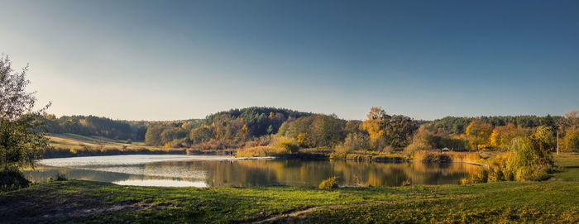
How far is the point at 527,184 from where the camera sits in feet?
57.5

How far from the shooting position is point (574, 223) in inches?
326

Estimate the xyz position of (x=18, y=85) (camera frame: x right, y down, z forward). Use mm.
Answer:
(-14210, -1388, 16375)

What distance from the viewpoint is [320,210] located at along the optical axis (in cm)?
1090

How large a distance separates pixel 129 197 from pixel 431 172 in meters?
35.9

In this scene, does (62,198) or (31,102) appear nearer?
(62,198)

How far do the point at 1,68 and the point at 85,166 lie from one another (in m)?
32.8

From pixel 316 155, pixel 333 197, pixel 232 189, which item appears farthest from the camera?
pixel 316 155

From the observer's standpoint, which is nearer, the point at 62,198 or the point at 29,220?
the point at 29,220

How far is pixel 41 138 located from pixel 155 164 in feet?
112

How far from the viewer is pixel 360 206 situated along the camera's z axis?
1148cm

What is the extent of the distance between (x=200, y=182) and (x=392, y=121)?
58628 millimetres

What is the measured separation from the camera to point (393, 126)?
7556 cm

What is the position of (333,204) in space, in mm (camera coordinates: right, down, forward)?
(1730, 3621, 12203)

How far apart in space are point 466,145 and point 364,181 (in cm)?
6058

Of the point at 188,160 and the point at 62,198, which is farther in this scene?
the point at 188,160

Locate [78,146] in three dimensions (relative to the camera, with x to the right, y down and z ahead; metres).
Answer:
(-53.48, 8.79, 79.00)

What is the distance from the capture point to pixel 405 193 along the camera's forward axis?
15562mm

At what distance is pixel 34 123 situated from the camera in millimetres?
17328

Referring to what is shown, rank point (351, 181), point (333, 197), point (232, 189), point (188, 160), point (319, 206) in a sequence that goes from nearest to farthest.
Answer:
1. point (319, 206)
2. point (333, 197)
3. point (232, 189)
4. point (351, 181)
5. point (188, 160)

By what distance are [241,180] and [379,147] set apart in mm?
47613

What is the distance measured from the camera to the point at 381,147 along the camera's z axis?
7125cm

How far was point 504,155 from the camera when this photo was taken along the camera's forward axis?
99.7 ft
